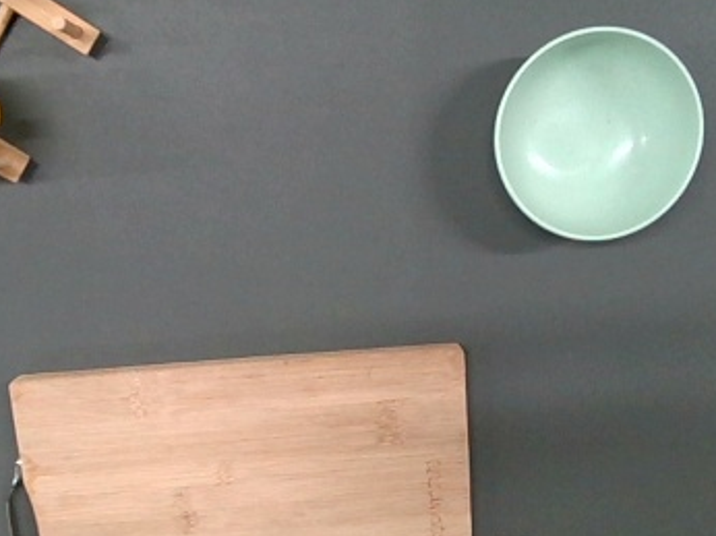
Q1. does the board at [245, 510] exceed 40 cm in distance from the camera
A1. yep

